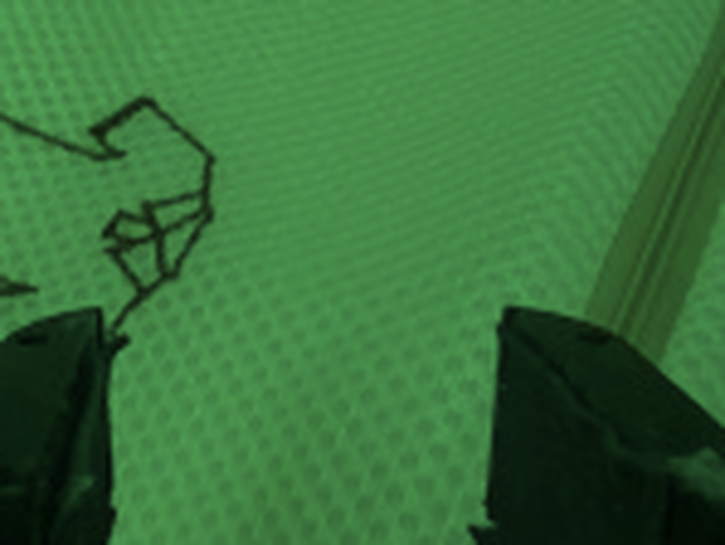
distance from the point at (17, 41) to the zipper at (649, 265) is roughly 13 centimeters
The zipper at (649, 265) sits 19 centimeters from the camera.
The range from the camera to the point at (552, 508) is 9 centimeters.
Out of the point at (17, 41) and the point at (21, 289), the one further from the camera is the point at (17, 41).
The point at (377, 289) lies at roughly 18 centimeters from the camera.
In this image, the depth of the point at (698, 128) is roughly 20 centimeters.
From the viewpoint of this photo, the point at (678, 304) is 18 centimeters away.
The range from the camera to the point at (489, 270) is 18 centimeters.
